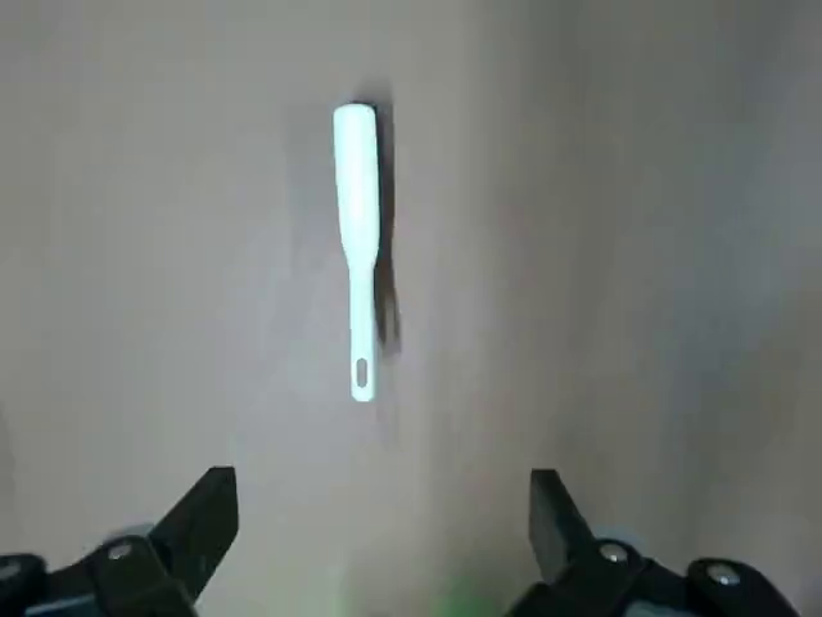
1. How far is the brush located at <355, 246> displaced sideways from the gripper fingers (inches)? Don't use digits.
two inches left
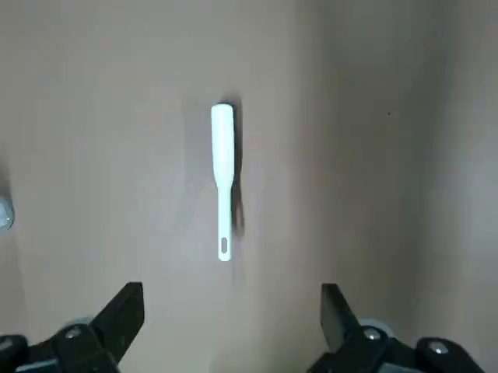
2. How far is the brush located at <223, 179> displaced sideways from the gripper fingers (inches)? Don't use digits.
two inches left
